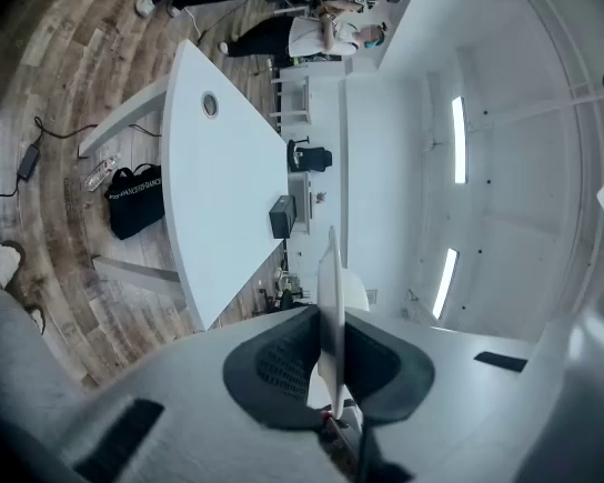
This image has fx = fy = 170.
Prompt: Tell me the distance from the viewpoint to point (409, 84).
[a] 4.16 m
[b] 1.11 m
[c] 2.15 m
[d] 8.05 m
Response: c

Prompt: What's the distance from my viewpoint to point (359, 247)?
[a] 6.95 m
[b] 3.44 m
Response: b

Prompt: Compute the depth of point (339, 131) in camera coordinates.
[a] 12.55 m
[b] 5.98 m
[c] 2.85 m
Response: c

Prompt: depth of point (253, 292)
[a] 1.13 m
[b] 2.32 m
Response: b

Prompt: Would point (293, 239) be farther from the viewpoint than point (451, 120)?
[a] No
[b] Yes
Response: b

Prompt: Point (393, 138) is how far from the camera?
[a] 2.63 m
[b] 0.65 m
[c] 1.30 m
Response: a

Prompt: Estimate the real-world distance between point (393, 138) and point (253, 292).
[a] 3.70 m
[b] 2.07 m
[c] 1.16 m
[d] 0.65 m
Response: a

